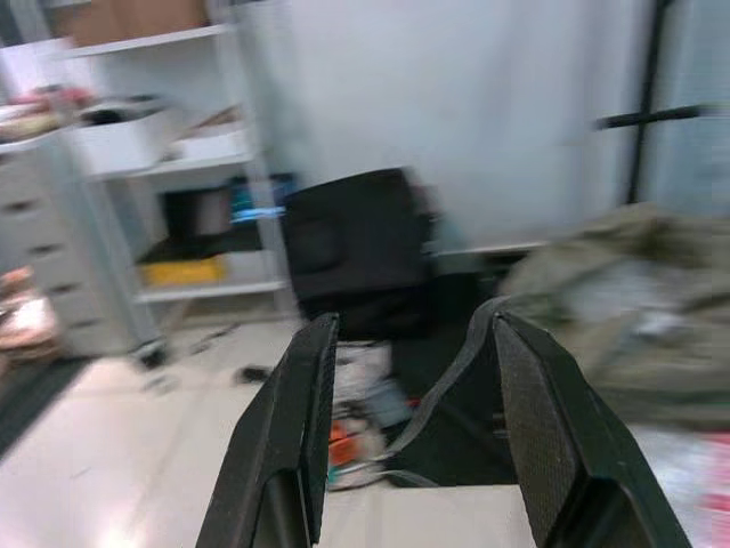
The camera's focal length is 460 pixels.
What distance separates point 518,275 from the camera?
About 0.878m from the camera.
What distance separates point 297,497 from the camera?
About 0.065m from the camera.
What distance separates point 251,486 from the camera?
About 0.065m from the camera.
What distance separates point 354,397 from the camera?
About 1.202m from the camera.
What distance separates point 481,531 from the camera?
About 0.879m from the camera.
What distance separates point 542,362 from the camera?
About 0.082m from the camera.
